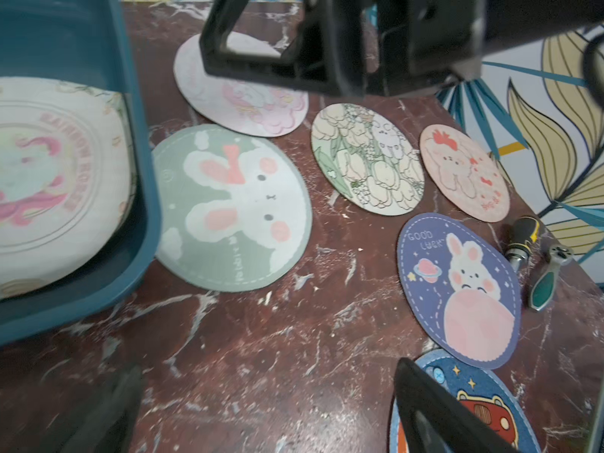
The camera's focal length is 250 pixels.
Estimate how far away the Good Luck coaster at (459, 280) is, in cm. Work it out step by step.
True span ~ 18.0 cm
Edges: (398, 243), (517, 336)
Span in pixels = sqrt((517 - 398)**2 + (336 - 243)**2) = 151 px
Depth = focal length * true span / span in pixels = 250 * 18.0 / 151 = 29.8 cm
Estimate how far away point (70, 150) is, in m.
0.206
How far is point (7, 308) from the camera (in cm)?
16.9
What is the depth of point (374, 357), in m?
0.243
